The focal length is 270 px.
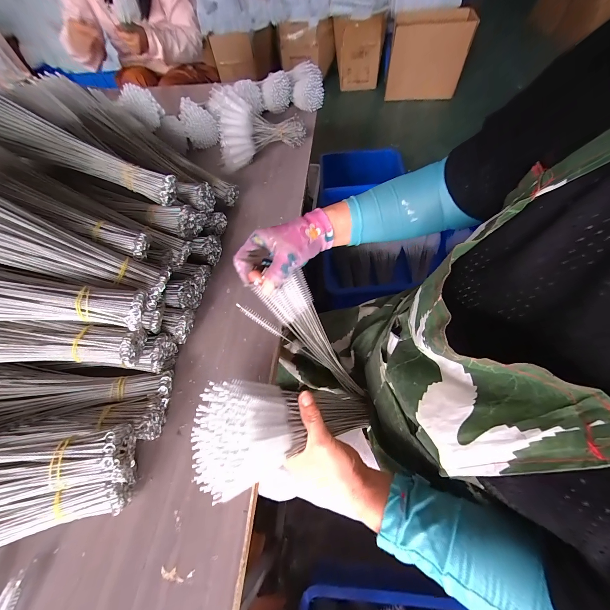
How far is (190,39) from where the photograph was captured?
3.853 feet

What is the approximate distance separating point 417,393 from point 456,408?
4.3 cm

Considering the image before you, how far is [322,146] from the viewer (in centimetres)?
178.9

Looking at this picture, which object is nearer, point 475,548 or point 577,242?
point 577,242

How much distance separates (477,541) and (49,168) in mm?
689

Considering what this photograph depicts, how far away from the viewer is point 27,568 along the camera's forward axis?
26.8 centimetres

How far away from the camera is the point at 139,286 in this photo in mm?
328

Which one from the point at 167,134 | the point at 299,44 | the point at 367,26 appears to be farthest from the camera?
the point at 299,44

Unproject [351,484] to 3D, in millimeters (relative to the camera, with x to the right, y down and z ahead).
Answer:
(48, 187, 278)

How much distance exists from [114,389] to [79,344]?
68mm

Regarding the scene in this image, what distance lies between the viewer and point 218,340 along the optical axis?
402mm

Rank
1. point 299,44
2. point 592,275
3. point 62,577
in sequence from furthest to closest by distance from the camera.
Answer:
point 299,44
point 62,577
point 592,275

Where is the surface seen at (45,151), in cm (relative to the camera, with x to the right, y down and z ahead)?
(-35.6, -21.0, 36.5)

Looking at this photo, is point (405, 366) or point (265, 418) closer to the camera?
point (265, 418)

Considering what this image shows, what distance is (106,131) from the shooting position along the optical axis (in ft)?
1.536

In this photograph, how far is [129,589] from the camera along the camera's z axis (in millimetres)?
260

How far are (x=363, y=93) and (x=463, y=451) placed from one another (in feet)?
8.277

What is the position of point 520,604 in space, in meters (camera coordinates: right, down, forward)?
(0.172, 0.239, 0.212)

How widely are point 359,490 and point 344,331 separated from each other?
238 millimetres

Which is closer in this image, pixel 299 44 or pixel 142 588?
pixel 142 588

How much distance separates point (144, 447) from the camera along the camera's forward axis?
328 mm

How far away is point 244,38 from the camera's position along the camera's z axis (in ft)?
6.224

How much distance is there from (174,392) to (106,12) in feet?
4.428
